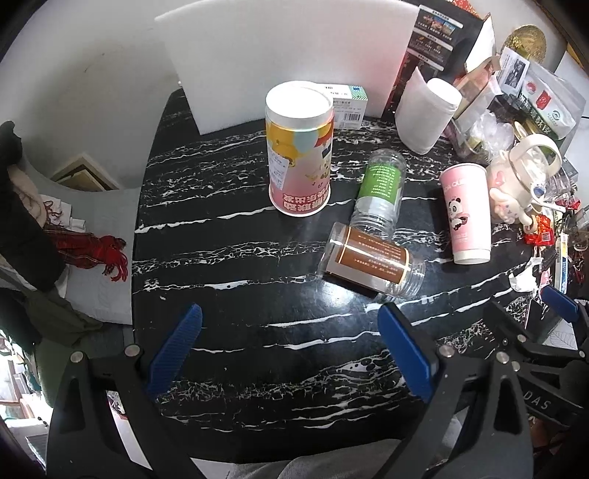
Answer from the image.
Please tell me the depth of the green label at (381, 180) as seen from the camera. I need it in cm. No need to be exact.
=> It's about 27cm away.
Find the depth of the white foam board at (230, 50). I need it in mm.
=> Approximately 237mm.
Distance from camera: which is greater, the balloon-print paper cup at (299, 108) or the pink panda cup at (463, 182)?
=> Farther: the pink panda cup
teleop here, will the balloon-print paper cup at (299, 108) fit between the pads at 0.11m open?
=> yes
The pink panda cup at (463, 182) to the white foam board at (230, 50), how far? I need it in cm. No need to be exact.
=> My estimate is 39cm.
